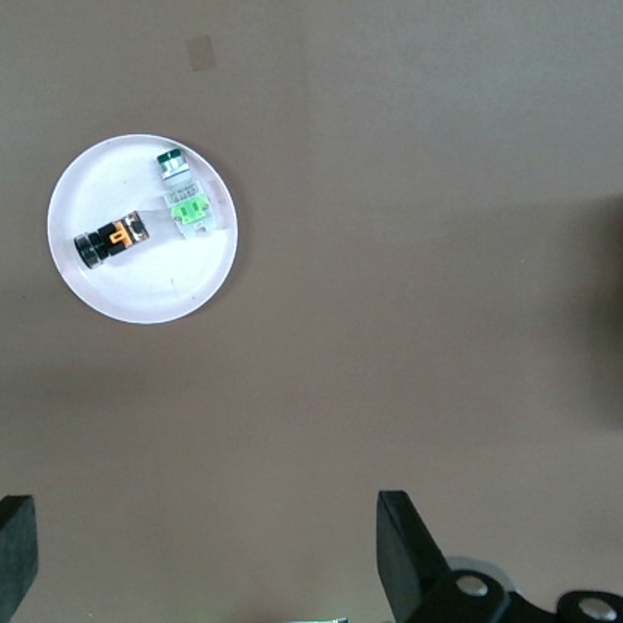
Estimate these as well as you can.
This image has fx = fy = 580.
From the wrist cam's point of view, where is the plate @ [160, 280] relative to the gripper's aim, horizontally and vertically? Answer: 7.8 cm to the left, 3.2 cm up
How far past the fingertips, in the pointing direction, is the plate @ [160, 280]? Answer: 42.8 cm
